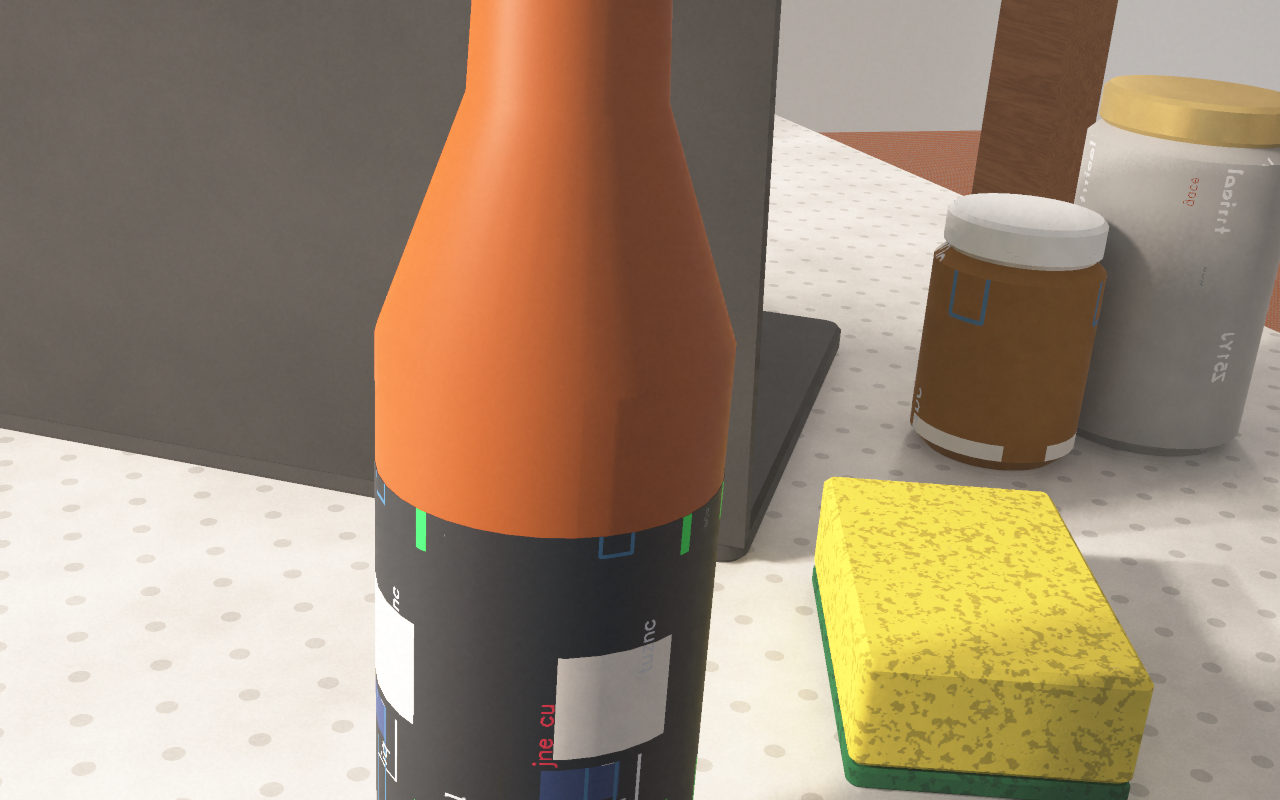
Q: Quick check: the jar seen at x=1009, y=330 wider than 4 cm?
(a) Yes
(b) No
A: (a) Yes
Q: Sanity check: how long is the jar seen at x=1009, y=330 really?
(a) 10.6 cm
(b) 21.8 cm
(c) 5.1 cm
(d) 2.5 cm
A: (a) 10.6 cm
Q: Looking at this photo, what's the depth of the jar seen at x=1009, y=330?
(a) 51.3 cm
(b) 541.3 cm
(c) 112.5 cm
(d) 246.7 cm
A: (a) 51.3 cm
